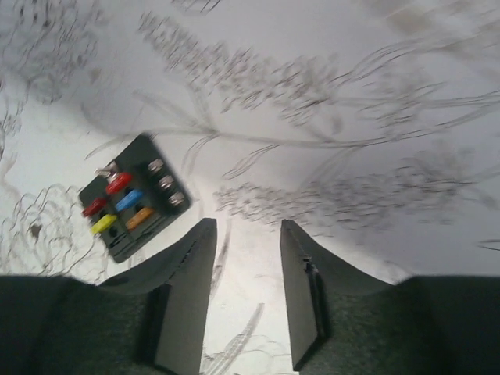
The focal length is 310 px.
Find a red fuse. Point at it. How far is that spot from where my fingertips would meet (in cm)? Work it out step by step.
Where the fingertips would meet: pixel (240, 226), depth ≈ 14.9 cm
Red fuse: pixel (123, 179), depth ≈ 21.8 cm
Ahead = object depth − fingertip depth = 21.8 − 14.9 = 6.9 cm
Right of the fingertips ≈ -8.6 cm
Down from the fingertips ≈ -2.5 cm
Total distance = √(ahead² + right² + down²) = √(6.9² + (-8.6)² + (-2.5)²) = 11.3 cm
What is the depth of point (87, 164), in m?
0.263
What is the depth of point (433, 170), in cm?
17.9
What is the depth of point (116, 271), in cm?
25.4
